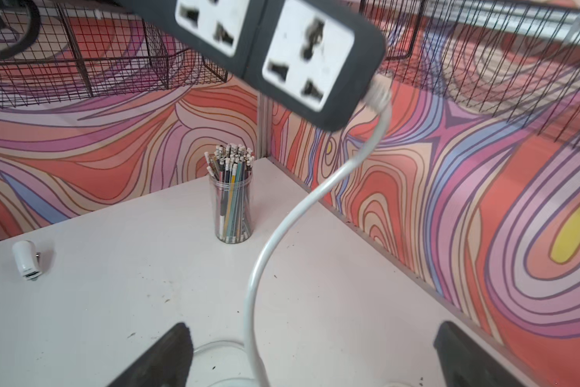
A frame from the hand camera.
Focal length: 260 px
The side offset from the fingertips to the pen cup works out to 16 cm to the left.
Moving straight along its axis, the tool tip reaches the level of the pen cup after 38 cm.
